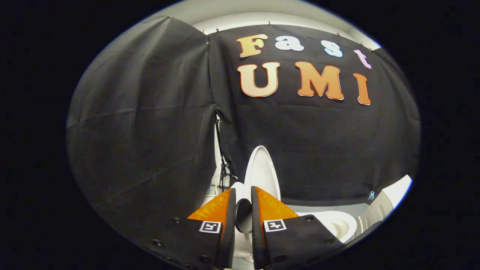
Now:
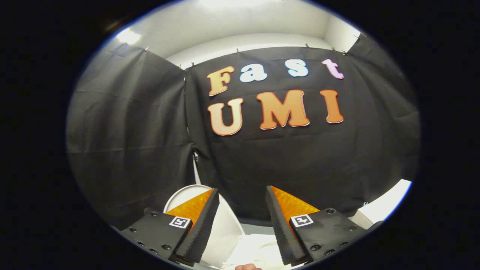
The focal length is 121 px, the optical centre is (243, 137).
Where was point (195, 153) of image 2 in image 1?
[217, 116]
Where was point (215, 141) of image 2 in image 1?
[243, 103]
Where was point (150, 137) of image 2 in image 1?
[170, 94]
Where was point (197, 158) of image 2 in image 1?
[218, 121]
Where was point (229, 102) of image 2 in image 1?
[264, 65]
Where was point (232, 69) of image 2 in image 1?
[266, 36]
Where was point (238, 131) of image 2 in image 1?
[272, 93]
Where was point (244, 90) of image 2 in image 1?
[280, 56]
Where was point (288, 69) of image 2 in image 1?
[324, 47]
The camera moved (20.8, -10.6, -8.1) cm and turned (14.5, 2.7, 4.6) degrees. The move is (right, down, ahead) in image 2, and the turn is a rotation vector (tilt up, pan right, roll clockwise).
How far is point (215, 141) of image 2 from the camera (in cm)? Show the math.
In image 1: (243, 103)
Lens distortion: too large to triangulate
Depth ≈ 114.9 cm
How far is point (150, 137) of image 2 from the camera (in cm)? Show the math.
In image 1: (170, 94)
Lens distortion: too large to triangulate
Depth ≈ 71.7 cm
